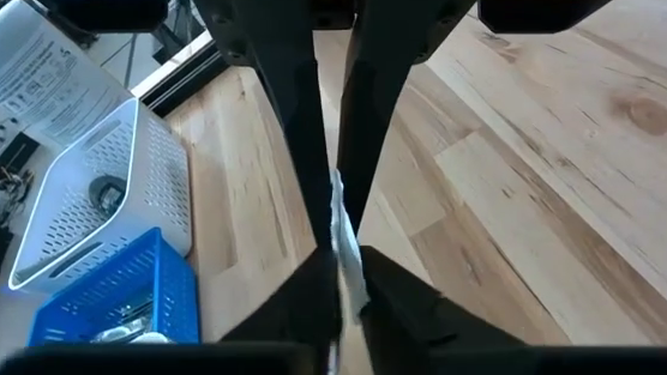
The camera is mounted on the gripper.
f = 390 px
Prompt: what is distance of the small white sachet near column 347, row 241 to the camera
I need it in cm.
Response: About 9.7 centimeters.

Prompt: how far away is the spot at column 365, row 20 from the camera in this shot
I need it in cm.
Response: About 9.8 centimeters.

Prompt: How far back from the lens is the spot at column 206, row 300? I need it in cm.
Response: About 31.9 centimeters.

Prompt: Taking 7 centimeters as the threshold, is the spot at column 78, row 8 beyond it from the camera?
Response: Yep.

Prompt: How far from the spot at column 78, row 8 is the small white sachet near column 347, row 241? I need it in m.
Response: About 0.113 meters.

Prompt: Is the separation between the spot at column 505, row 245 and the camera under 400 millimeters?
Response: Yep.

